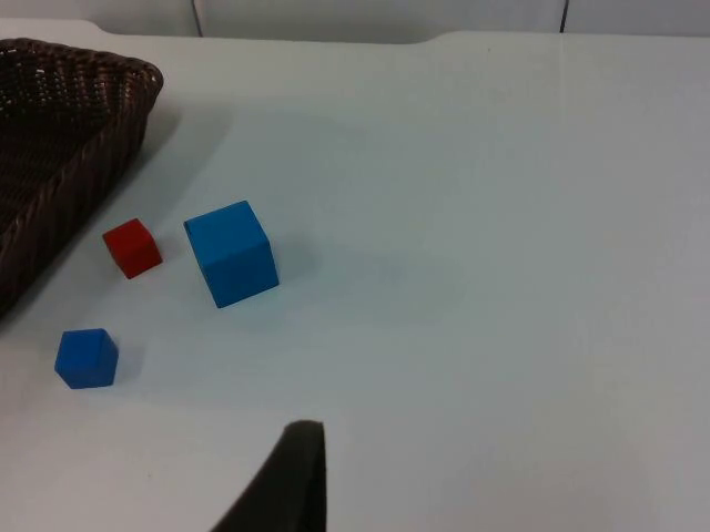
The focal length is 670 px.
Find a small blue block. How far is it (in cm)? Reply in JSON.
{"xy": [87, 356], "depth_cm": 44.2}
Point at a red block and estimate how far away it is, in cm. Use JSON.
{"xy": [131, 245], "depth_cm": 50.6}
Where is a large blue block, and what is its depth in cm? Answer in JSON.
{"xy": [229, 252], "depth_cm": 46.6}
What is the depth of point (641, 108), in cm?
62.3
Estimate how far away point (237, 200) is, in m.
0.572
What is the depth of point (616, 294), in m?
0.485
